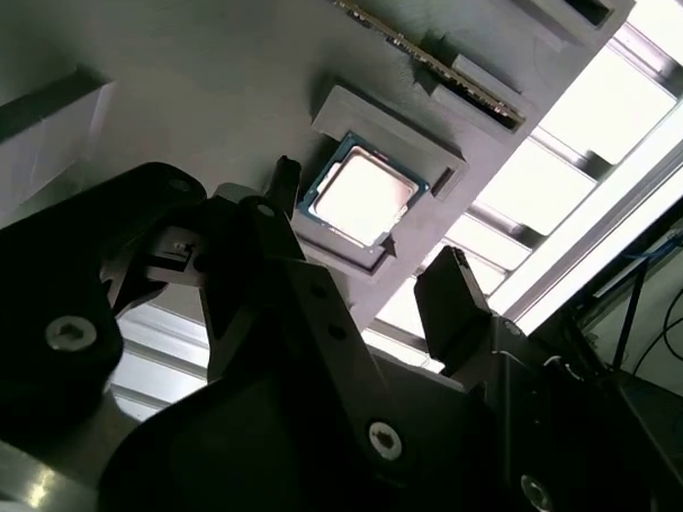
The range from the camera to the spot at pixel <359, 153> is 159 millimetres.
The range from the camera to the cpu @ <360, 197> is 168 millimetres.
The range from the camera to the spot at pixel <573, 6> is 127 millimetres.
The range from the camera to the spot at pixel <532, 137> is 179 millimetres.
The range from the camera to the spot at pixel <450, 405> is 85 millimetres.
